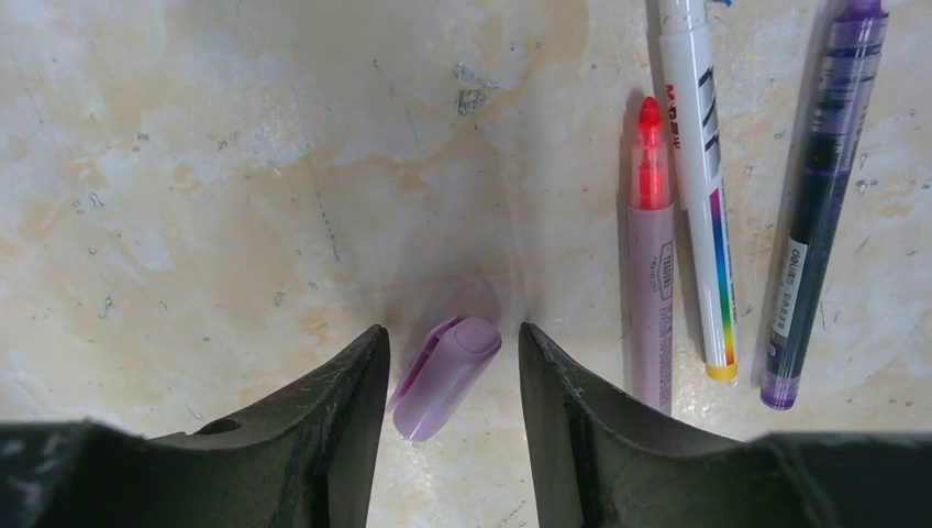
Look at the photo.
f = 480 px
Q: Looking from the bottom of the picture upward, is the lilac pen cap at (461, 347) seen later than the dark purple pen at (858, 26)? Answer in JSON.
A: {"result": "no"}
Q: From the camera's own point of view, is the dark purple pen at (858, 26) toward its right or left? Answer in JSON.
A: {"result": "right"}
Q: Which way in the image should the dark purple pen at (858, 26) be dragged so it ends up nearer the white pen at (684, 30), right or left? Answer in JSON.
A: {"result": "left"}
Q: Which half of the photo, right or left, would you crop off to get rid of the white pen at (684, 30)? Answer in JSON.
A: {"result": "right"}
Q: Would pulling the pink pen at (652, 202) toward the lilac pen cap at (461, 347) mean dragging it to the left in the image? Answer in JSON.
A: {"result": "yes"}
Q: Cropping in from just one edge, from which edge, top or bottom, would the pink pen at (652, 202) survive longer than the white pen at (684, 30)? Answer in JSON.
A: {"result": "top"}
